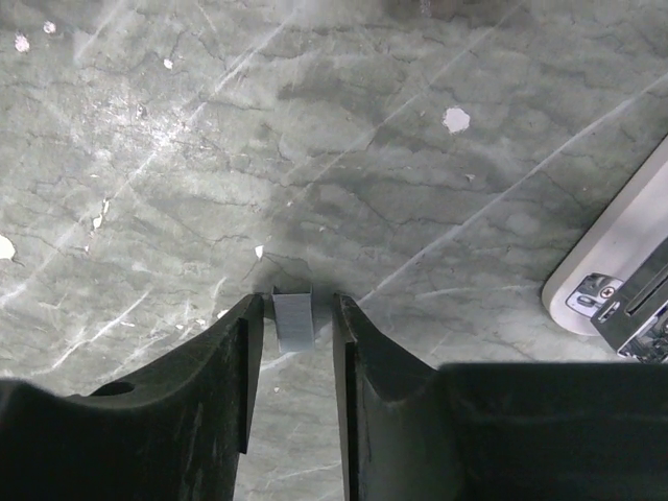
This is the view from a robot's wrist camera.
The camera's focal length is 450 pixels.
* **camera proximity point (28, 365) vs point (94, 120):** point (94, 120)
* **point (22, 95) camera range (cm):** 11
* **point (301, 372) z-depth (cm):** 17
* **sensor-to-point (643, 143) distance (cm):** 13
* **point (141, 172) range from camera (cm):** 13
* **depth to point (291, 347) (cm):** 16
